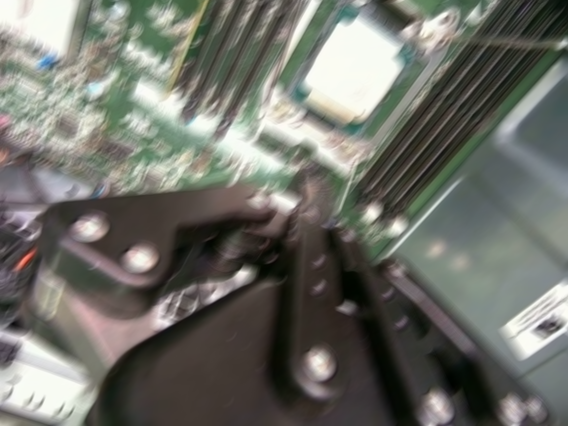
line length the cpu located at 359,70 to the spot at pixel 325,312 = 15 centimetres
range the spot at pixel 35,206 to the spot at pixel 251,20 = 17 centimetres
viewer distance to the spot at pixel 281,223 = 12 centimetres
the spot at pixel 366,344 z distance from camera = 8 centimetres
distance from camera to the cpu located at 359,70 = 18 centimetres
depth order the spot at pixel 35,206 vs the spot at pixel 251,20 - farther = the spot at pixel 35,206
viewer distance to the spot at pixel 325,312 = 8 centimetres
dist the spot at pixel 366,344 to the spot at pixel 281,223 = 5 centimetres
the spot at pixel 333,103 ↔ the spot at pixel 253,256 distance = 12 centimetres
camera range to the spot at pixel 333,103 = 19 centimetres
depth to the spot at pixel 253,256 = 11 centimetres
